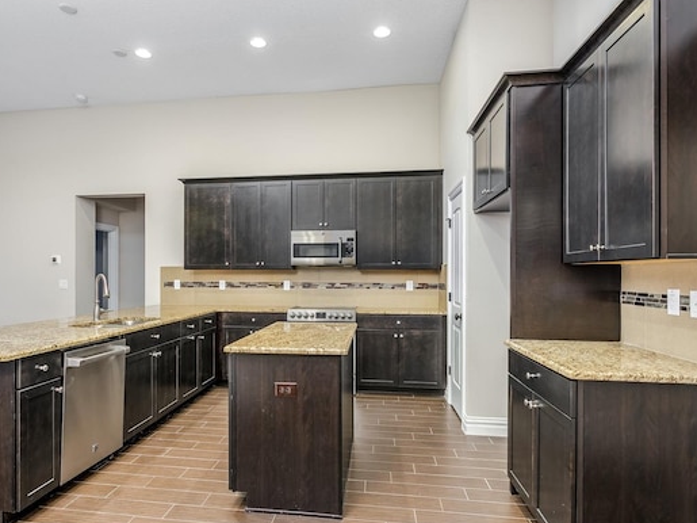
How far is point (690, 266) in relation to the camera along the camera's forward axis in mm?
2155

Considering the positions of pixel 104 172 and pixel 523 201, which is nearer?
pixel 523 201

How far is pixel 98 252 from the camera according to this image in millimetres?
7067

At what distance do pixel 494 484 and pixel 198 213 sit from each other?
13.8ft

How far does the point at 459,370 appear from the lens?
4117 mm

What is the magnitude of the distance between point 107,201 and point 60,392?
4938 mm

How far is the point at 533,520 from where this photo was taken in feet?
7.95

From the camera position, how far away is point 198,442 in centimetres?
338

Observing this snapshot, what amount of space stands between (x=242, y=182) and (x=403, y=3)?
8.39 ft

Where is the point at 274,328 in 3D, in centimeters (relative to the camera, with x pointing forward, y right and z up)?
(327, -56, -50)

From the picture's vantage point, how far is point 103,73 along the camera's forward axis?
489 centimetres

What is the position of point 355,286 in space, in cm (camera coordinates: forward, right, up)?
(545, 7, -31)

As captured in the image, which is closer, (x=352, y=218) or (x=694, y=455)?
(x=694, y=455)

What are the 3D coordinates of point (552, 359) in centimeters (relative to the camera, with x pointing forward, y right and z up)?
(213, 94, -46)

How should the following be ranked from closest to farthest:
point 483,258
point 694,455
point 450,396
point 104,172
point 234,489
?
1. point 694,455
2. point 234,489
3. point 483,258
4. point 450,396
5. point 104,172

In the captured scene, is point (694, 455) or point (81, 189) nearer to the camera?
point (694, 455)

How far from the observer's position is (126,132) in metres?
5.78

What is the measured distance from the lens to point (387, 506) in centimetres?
251

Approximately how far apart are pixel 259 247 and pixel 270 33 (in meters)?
2.28

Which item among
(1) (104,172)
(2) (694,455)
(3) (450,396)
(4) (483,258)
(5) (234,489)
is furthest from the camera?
(1) (104,172)

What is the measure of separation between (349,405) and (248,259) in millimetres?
2703

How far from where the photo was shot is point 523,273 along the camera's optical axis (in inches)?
107

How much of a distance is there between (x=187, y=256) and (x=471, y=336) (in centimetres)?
344
